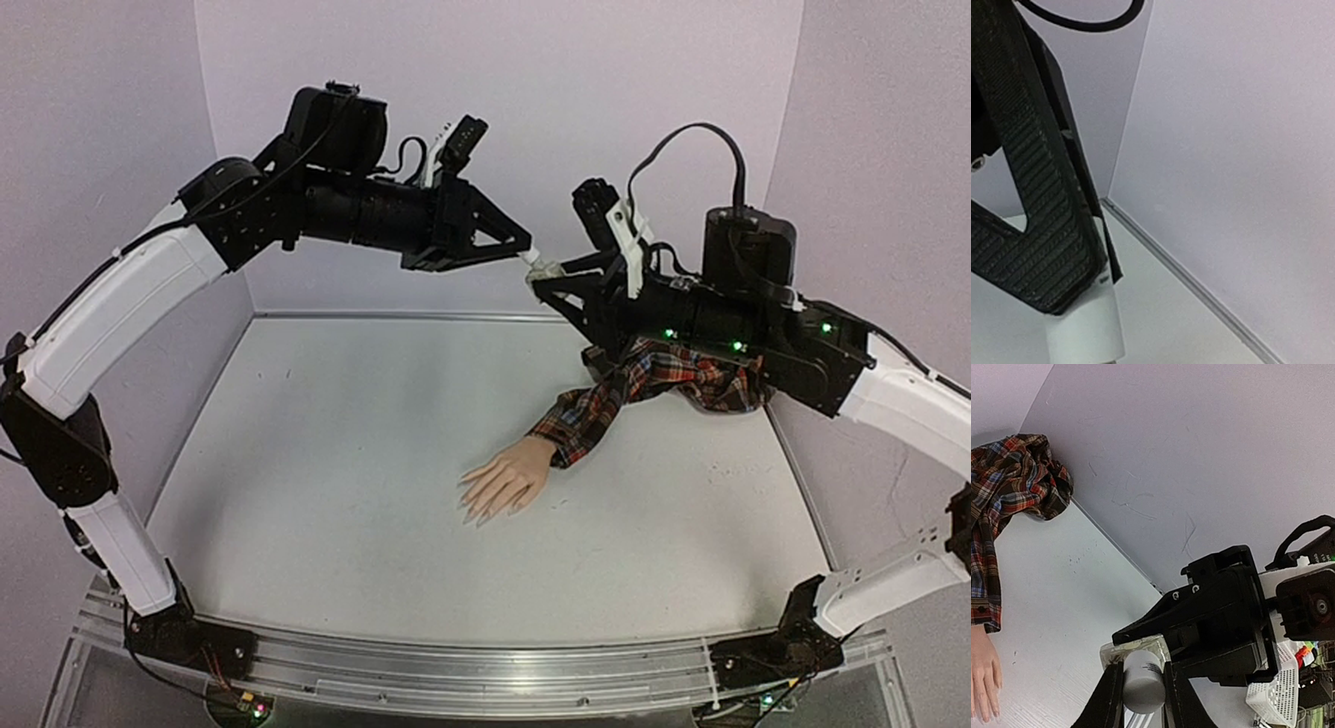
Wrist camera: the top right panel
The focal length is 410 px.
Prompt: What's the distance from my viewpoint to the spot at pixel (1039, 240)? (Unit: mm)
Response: About 78 mm

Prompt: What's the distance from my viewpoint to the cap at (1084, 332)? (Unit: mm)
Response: About 80 mm

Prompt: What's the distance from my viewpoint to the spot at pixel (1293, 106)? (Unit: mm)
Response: About 626 mm

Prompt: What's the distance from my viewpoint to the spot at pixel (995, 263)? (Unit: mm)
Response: About 78 mm

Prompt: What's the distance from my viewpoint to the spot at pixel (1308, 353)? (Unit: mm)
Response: About 638 mm

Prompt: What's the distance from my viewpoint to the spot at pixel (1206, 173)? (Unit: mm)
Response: About 780 mm

